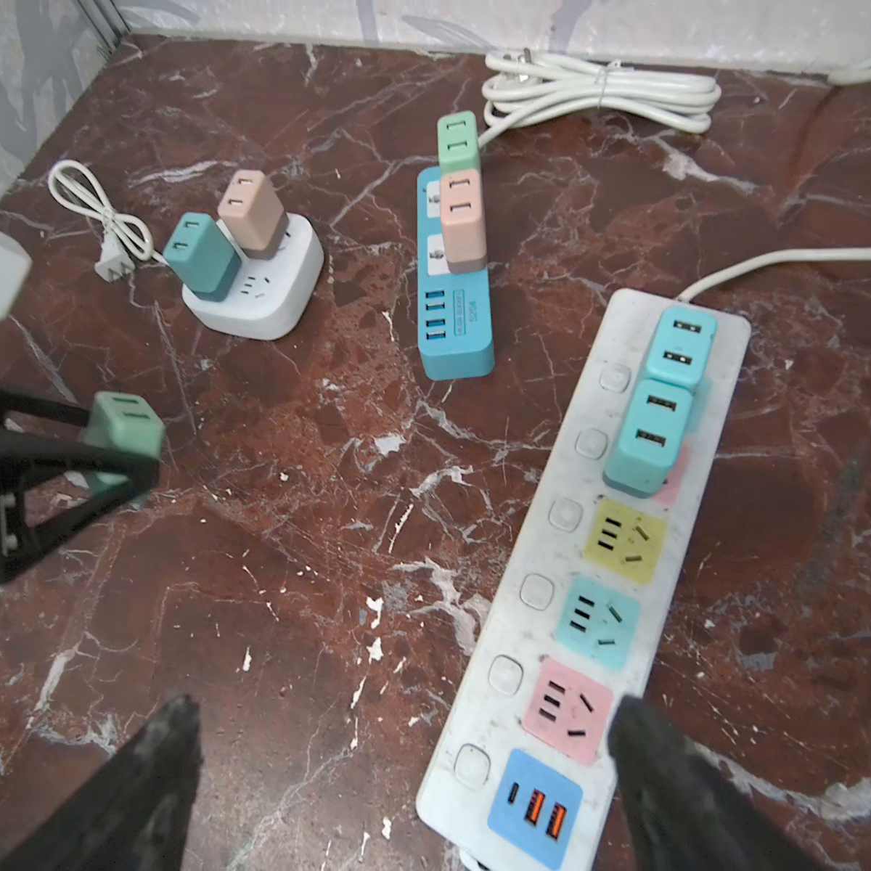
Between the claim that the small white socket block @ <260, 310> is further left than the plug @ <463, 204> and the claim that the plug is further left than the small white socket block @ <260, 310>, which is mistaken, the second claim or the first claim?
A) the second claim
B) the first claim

A

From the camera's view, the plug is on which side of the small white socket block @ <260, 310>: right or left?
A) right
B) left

A

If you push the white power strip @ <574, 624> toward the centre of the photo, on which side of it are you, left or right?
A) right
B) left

A

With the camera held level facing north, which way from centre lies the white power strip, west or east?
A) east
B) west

A

